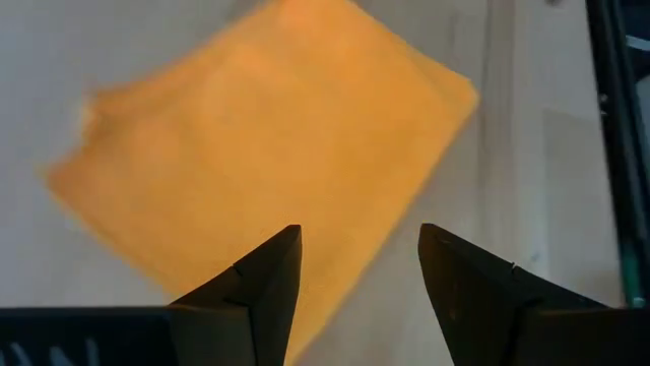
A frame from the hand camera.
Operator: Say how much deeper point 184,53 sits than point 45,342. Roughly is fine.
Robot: 0.18 m
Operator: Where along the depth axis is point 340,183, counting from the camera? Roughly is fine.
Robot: 0.19 m
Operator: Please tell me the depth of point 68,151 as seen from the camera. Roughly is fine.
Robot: 0.17 m
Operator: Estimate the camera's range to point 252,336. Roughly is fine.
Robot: 0.06 m
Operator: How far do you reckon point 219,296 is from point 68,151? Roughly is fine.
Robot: 0.17 m
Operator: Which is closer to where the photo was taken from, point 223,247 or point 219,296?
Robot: Point 219,296
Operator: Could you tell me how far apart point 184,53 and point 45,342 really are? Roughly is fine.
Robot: 0.22 m
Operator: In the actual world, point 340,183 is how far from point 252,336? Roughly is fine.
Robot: 0.13 m
